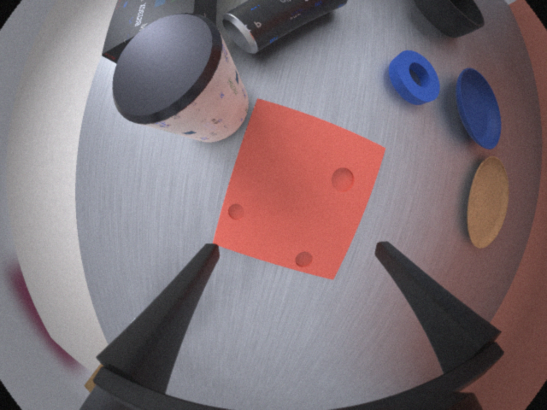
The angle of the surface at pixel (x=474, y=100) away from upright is 90 deg.
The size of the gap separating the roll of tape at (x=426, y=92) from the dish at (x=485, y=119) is 35 mm.
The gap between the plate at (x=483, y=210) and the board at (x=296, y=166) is 159 mm.
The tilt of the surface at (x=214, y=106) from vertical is 0 deg.
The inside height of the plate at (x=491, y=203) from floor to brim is 9 mm.
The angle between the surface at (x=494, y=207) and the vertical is 90 deg.
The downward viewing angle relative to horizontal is 79 deg.
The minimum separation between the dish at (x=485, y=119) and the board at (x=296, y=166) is 134 mm.
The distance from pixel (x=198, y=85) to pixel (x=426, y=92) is 228 mm.
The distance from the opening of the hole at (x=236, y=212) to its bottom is 4 mm.
